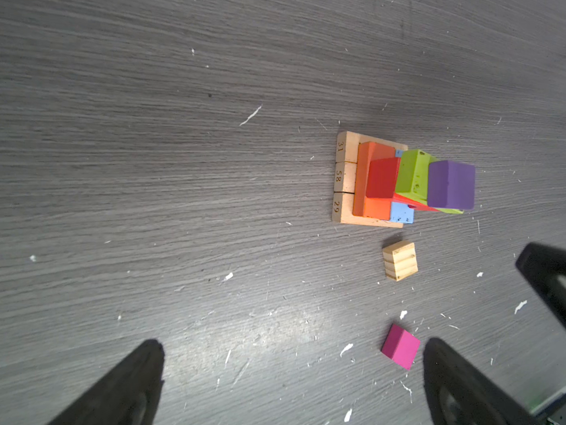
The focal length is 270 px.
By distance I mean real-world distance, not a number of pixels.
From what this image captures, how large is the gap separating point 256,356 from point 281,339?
2.3cm

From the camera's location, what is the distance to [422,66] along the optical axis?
0.285m

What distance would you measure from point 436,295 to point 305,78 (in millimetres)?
262

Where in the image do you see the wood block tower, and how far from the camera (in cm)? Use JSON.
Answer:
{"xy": [402, 181], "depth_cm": 19.1}

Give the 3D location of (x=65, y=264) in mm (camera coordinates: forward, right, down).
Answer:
(167, -131, 29)

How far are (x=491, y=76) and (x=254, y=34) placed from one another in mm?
321

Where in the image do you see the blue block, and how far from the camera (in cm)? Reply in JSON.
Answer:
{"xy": [402, 214], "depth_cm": 24.0}

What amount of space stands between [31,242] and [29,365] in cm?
6.7

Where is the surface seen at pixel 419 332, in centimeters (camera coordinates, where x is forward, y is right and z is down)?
(29.7, 15.0, 12.3)

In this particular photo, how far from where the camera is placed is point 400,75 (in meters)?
0.272

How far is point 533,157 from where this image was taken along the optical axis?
385 mm

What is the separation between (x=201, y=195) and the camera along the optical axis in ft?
0.645

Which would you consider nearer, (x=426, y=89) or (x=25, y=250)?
(x=25, y=250)

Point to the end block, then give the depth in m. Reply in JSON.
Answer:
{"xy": [348, 146], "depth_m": 0.231}

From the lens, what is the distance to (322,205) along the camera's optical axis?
0.239m

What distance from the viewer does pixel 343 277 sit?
0.252m

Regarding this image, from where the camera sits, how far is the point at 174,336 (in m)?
0.194

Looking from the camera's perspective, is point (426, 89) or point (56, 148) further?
point (426, 89)

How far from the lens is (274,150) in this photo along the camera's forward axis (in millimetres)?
218

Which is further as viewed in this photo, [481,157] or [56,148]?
[481,157]
